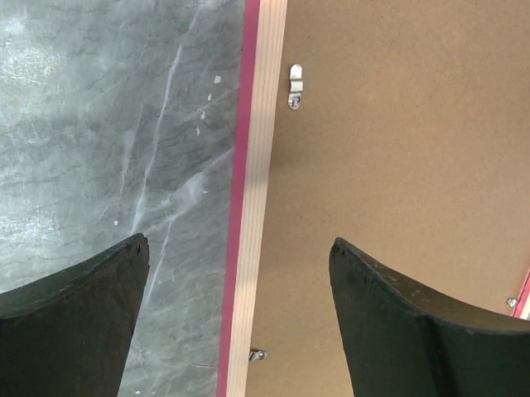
The straight-line distance between the gripper tips and the brown backing board at <426, 142> is 17 cm.
The arm's lateral step to align the jaws with the metal clip at <296, 69> is 3 cm to the right.
The gripper's remaining advance to be level with the metal clip at <296, 69> is 10 cm.
